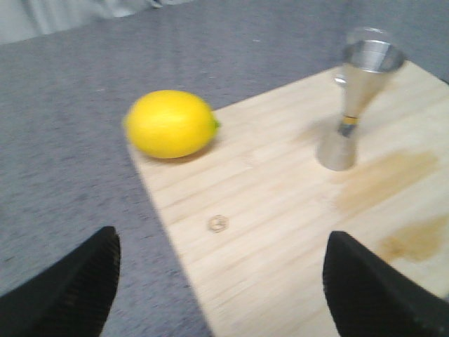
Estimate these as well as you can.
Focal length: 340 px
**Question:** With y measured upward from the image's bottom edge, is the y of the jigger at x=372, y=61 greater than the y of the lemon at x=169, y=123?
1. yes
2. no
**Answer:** 1

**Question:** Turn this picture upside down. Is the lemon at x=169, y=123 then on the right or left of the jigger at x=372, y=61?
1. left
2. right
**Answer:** 2

